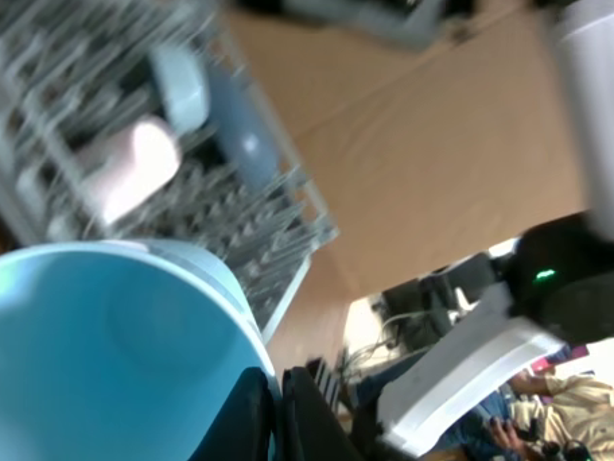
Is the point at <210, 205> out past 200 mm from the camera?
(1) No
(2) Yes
2
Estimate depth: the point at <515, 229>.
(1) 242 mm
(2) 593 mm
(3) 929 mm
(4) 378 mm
3
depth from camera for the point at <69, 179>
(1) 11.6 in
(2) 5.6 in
1
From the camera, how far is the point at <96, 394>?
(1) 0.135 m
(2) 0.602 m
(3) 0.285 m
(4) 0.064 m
1
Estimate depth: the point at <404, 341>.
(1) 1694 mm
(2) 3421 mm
2
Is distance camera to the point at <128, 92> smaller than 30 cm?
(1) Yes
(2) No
2
